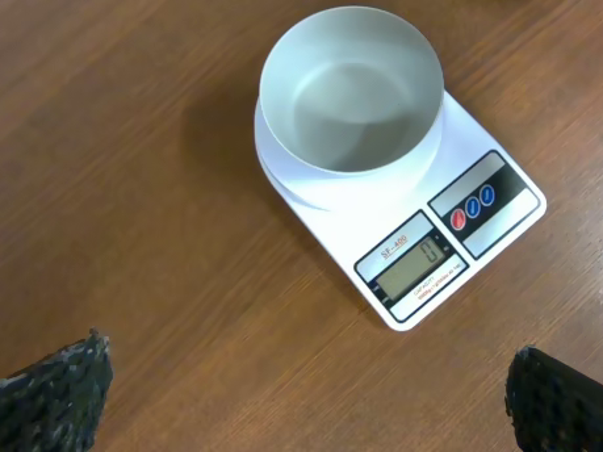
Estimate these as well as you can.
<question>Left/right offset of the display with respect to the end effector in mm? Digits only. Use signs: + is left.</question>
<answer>-81</answer>
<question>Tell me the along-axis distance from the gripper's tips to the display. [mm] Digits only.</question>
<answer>200</answer>
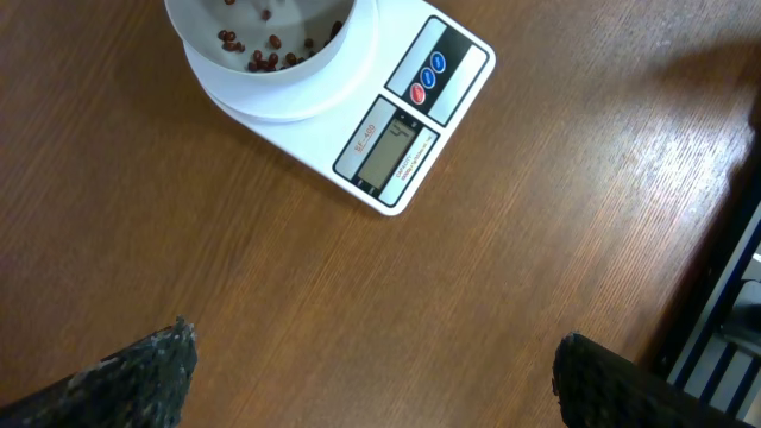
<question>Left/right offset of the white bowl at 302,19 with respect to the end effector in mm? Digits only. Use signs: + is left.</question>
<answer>56</answer>
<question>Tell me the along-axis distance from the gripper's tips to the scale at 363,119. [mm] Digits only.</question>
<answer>221</answer>
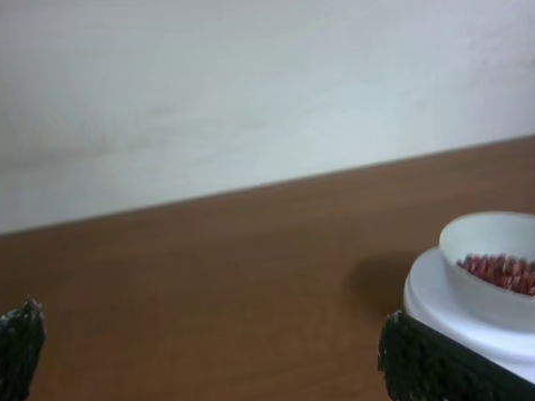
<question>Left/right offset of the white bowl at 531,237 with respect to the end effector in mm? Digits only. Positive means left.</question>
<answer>-296</answer>
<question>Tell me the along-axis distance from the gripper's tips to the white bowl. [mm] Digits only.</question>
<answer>218</answer>
